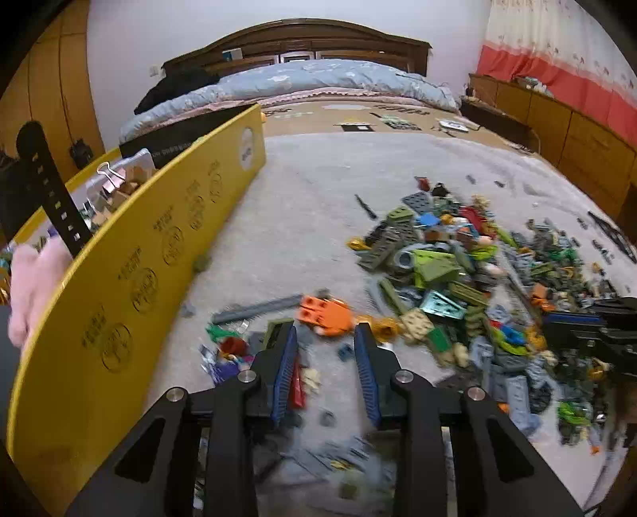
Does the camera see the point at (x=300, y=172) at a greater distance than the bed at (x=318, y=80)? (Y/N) N
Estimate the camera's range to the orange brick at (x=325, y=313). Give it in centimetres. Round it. 14 centimetres
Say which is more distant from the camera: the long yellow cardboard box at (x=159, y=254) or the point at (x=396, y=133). the point at (x=396, y=133)
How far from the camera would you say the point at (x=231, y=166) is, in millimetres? 225 millimetres
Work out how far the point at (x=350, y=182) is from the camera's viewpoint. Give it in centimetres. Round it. 27 centimetres
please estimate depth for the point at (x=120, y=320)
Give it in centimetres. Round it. 9 centimetres
